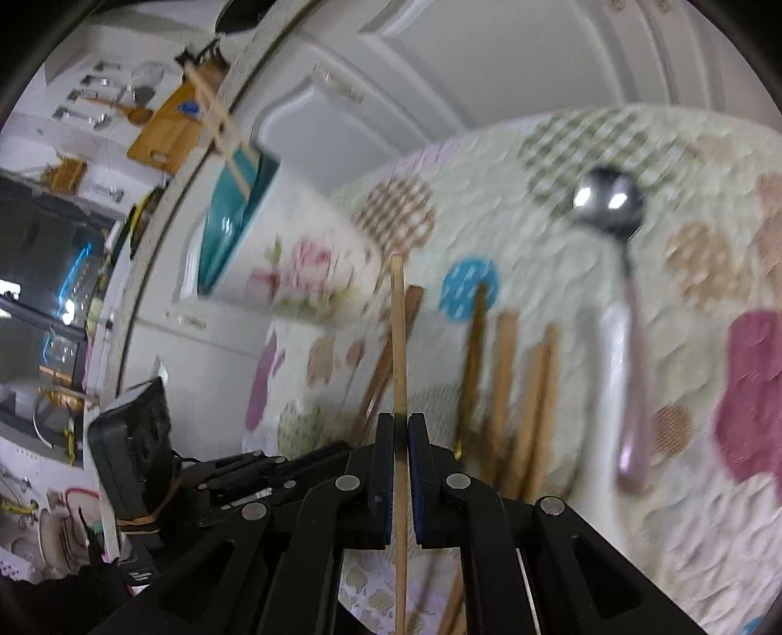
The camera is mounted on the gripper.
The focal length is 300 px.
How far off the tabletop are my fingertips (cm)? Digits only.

4

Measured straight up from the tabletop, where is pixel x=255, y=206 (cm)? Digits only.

11

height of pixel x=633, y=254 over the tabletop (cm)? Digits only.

0

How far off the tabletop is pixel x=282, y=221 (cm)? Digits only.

8

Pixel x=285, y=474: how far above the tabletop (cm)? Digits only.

6

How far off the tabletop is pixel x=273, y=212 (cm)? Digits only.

9

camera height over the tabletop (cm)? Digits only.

14

